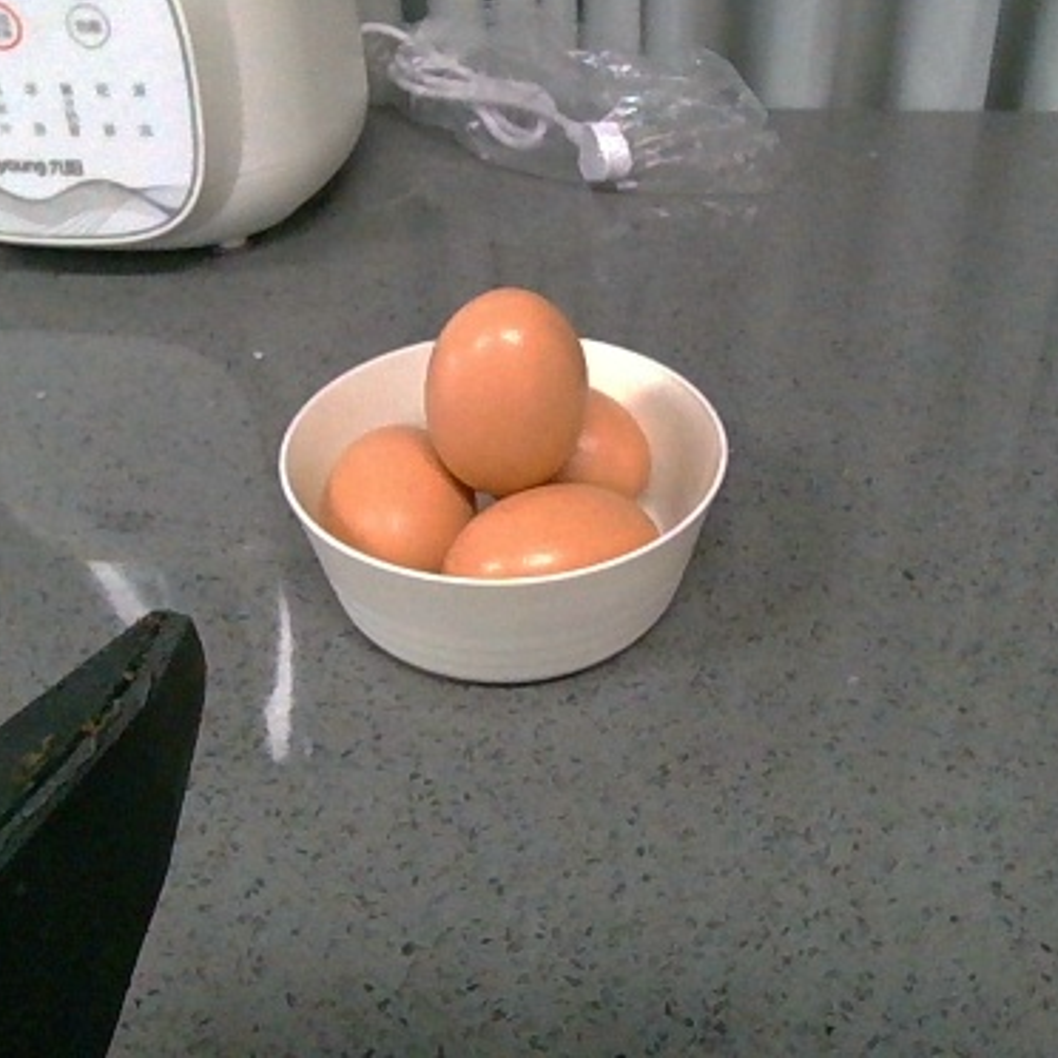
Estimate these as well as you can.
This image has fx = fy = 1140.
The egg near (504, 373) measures 41 millimetres across.
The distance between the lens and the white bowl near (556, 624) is 271 millimetres.
